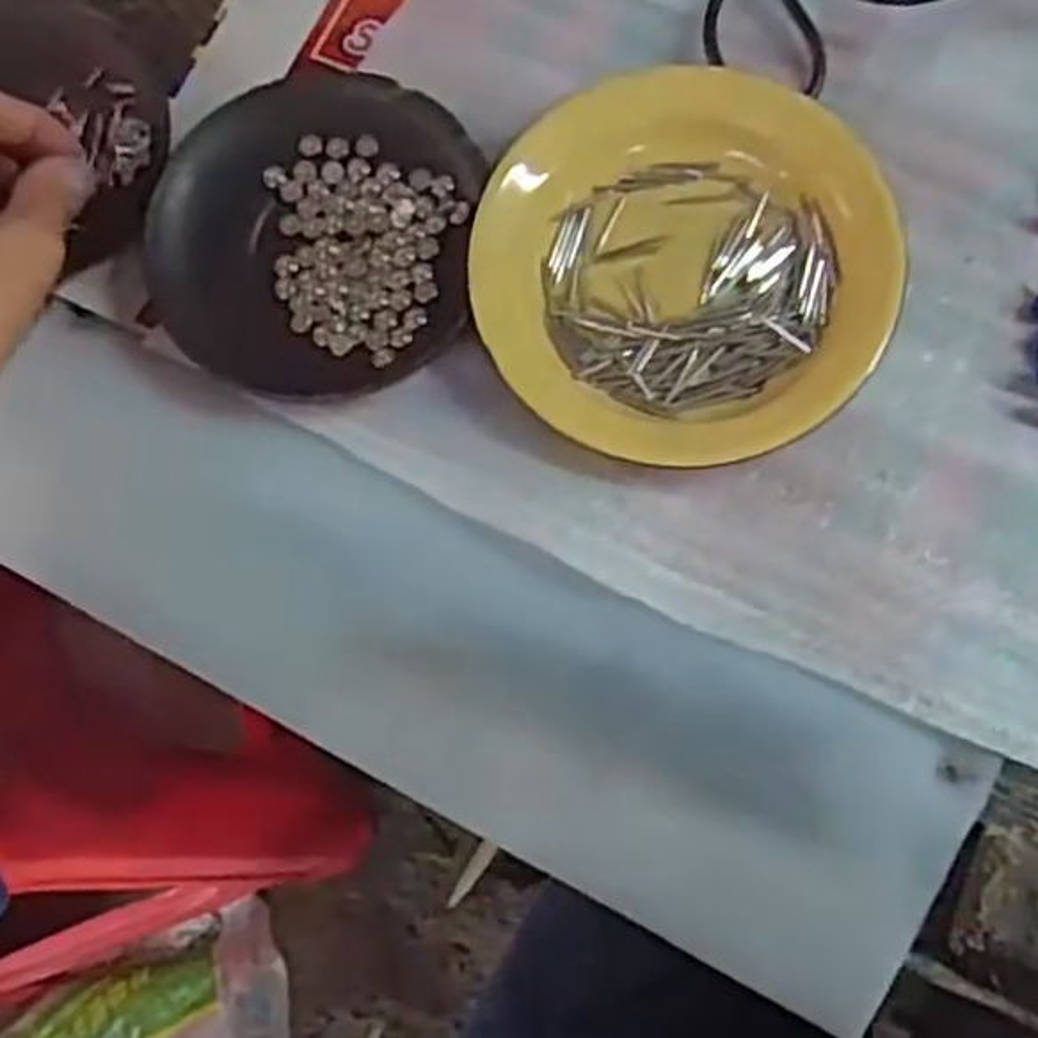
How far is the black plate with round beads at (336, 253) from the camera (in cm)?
37.3
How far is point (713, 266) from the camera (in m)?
0.349
